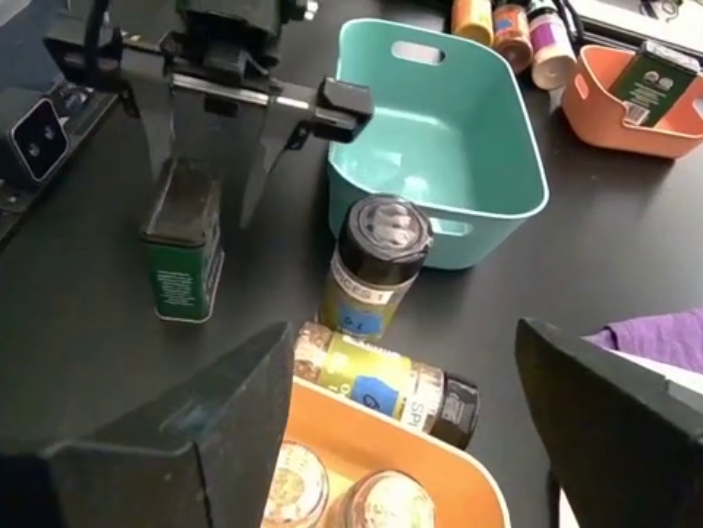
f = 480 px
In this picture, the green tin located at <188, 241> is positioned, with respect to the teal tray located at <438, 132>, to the left.
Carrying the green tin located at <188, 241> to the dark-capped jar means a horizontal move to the right in the frame.
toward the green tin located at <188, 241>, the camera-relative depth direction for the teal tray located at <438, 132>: closer
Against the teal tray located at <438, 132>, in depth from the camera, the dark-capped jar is closer.
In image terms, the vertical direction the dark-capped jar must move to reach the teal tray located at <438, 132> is up.
